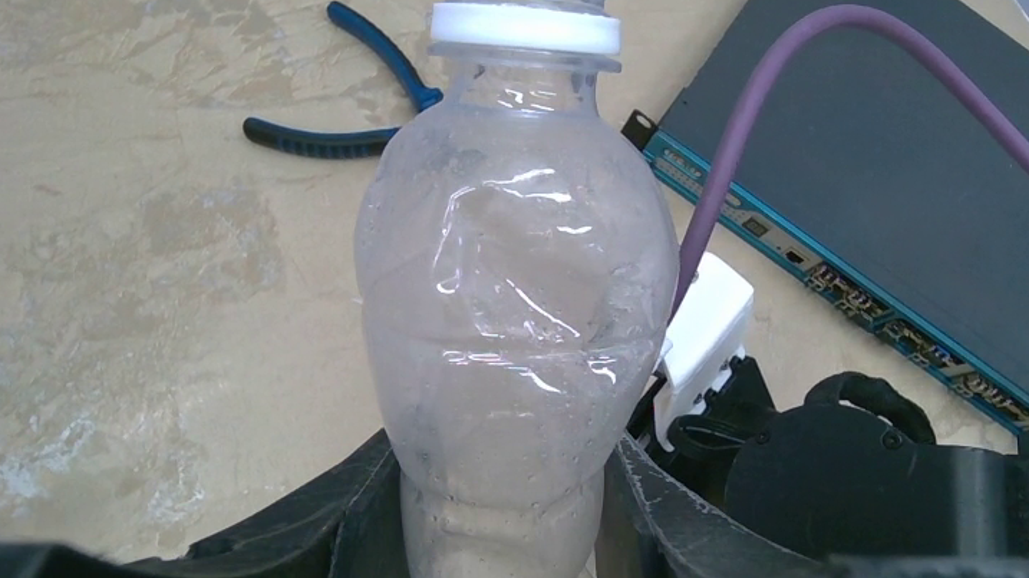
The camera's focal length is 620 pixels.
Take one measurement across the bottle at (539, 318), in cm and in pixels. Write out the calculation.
Real size ≈ 5.0 cm
Edges: (363, 318), (668, 318)
Apparent size = 668 − 363 = 305 px
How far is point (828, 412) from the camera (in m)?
0.17
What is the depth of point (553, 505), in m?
0.10
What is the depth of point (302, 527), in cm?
8.1
